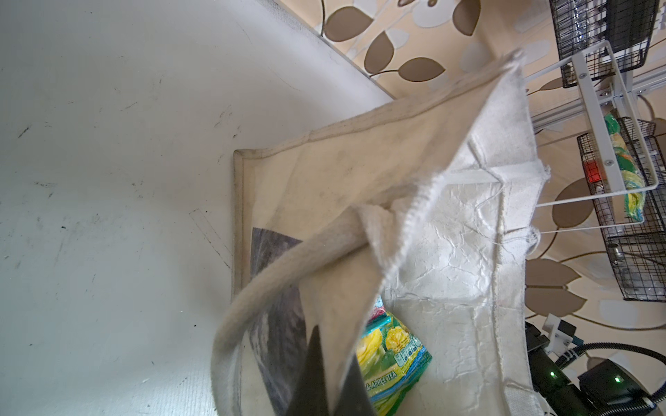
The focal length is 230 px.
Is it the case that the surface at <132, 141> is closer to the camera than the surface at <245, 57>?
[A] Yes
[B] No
[A] Yes
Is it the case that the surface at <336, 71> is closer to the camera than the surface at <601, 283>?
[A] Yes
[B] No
[A] Yes
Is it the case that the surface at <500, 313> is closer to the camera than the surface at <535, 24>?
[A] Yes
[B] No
[A] Yes
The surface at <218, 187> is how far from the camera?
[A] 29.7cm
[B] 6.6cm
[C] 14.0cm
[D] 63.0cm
[A] 29.7cm
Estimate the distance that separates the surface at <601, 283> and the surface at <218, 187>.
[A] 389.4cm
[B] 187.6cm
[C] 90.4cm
[C] 90.4cm
